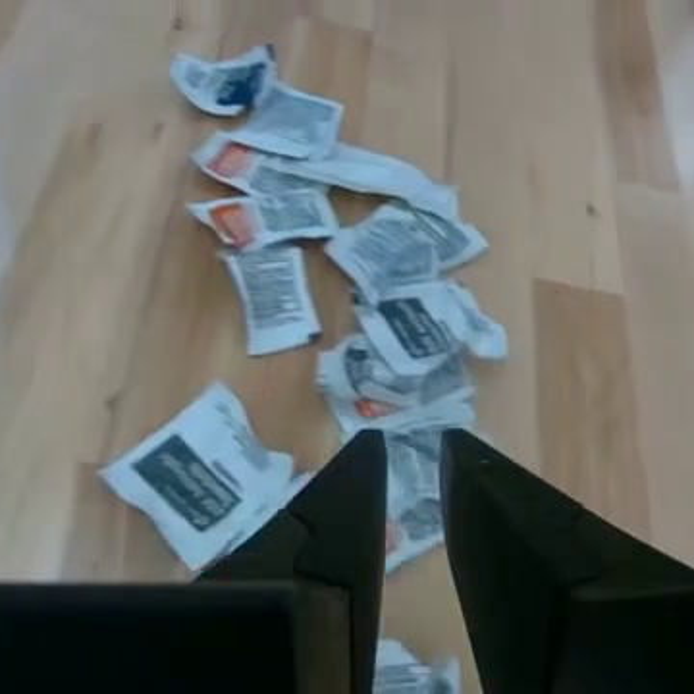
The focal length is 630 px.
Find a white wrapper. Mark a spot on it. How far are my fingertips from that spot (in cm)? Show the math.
Where the fingertips would meet: at (416, 461), depth ~ 11.0 cm
White wrapper: at (197, 475), depth ~ 21.8 cm
Ahead = object depth - fingertip depth = 21.8 - 11.0 = 10.8 cm
Right of the fingertips ~ -6.7 cm
Down from the fingertips ~ 2.4 cm
Total distance = sqrt(ahead**2 + right**2 + down**2) = sqrt(10.8**2 + (-6.7)**2 + 2.4**2) = 12.9 cm
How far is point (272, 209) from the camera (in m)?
0.27
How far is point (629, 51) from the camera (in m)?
0.38
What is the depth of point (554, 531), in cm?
6.9
